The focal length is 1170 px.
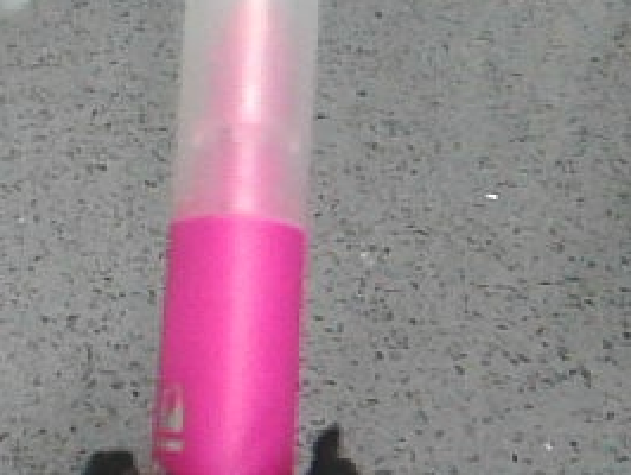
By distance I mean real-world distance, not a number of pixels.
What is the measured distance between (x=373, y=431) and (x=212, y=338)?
6.72 inches

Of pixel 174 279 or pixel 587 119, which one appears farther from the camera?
pixel 587 119

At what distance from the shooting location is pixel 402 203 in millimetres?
343

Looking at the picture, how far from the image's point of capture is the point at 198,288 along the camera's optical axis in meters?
0.12

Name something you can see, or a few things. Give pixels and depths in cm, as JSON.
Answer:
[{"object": "pen", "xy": [228, 376], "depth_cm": 11.3}]

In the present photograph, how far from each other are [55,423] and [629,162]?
19.6 centimetres

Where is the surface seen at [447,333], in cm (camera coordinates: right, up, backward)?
(3.4, -2.5, -30.5)

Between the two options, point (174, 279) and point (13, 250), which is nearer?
point (174, 279)

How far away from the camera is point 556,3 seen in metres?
0.43

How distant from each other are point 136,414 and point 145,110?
0.12 m

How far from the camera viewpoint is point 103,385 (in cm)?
28.0

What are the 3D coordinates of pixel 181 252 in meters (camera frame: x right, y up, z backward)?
(-0.014, -0.002, -0.119)

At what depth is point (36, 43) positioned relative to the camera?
0.38 meters

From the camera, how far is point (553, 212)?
34.6cm

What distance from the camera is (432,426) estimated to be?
28.2 centimetres

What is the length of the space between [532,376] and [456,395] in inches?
0.83

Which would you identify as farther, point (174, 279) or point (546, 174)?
point (546, 174)

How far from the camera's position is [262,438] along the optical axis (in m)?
0.11
